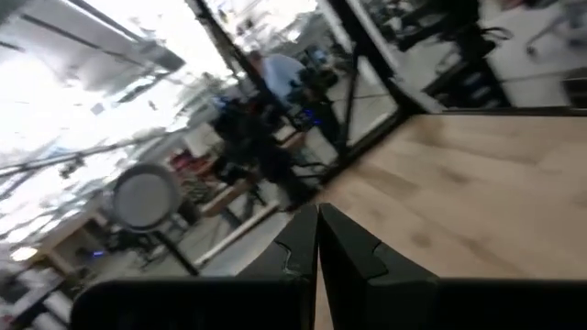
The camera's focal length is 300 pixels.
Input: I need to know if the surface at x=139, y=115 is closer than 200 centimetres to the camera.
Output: no
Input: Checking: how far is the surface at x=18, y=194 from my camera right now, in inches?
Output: 146.0 inches
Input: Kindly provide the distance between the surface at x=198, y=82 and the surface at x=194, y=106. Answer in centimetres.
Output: 33.6 centimetres
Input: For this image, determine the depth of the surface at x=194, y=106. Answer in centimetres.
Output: 405.6 centimetres
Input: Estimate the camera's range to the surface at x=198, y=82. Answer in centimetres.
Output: 401.1 centimetres
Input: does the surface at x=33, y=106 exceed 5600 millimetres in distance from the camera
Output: no
